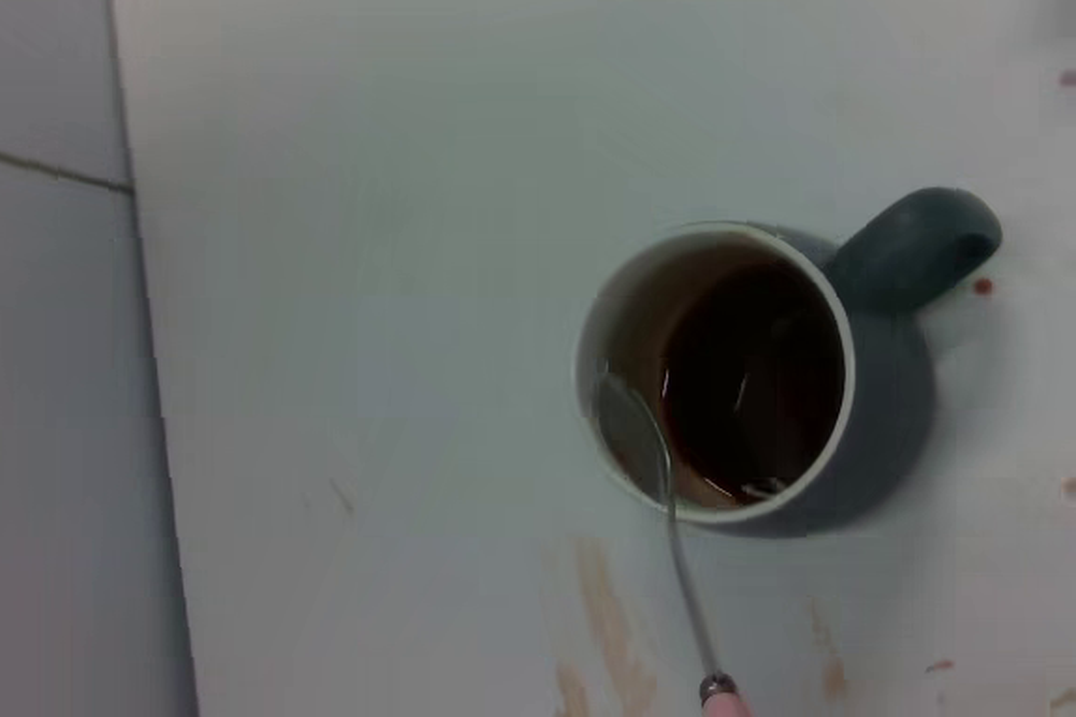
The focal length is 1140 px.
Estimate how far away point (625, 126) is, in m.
0.420
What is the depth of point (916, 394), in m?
0.339
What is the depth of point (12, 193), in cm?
48.8
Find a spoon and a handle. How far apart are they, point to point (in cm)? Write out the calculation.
Spoon: at (633, 435), depth ≈ 34.1 cm
Handle: at (936, 234), depth ≈ 29.9 cm
Gap in the image plane ≈ 9.3 cm
Depth gap = 34.1 - 29.9 = 4.2 cm
Straight-line distance = √(gap in the image plane² + depth gap²) = √(9.3² + 4.2²) = 10.2 cm
